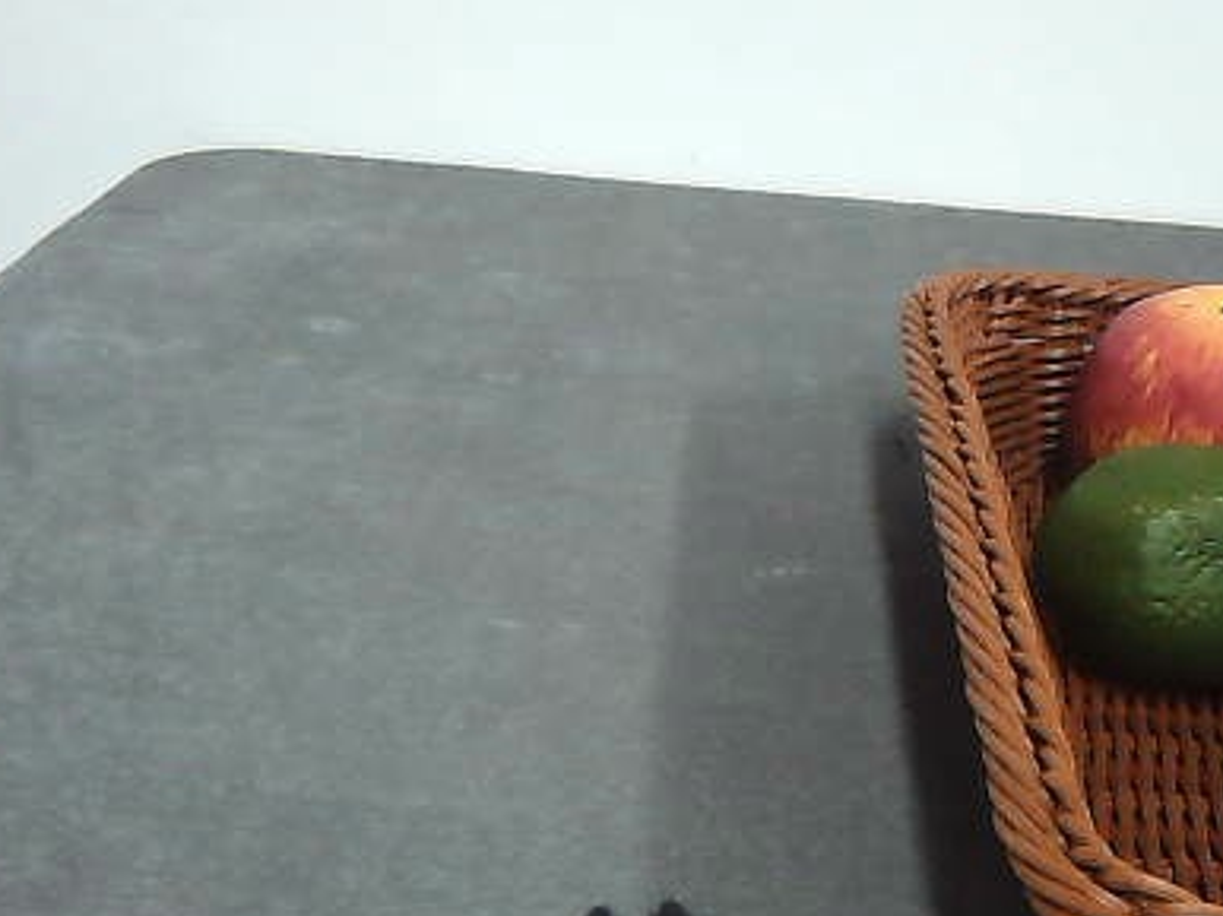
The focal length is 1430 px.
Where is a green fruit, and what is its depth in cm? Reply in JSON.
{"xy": [1196, 562], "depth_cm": 32.0}
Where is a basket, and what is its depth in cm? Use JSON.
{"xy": [1132, 793], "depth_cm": 31.5}
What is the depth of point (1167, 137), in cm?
68.6
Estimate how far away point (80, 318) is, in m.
0.520
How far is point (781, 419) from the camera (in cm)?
48.8
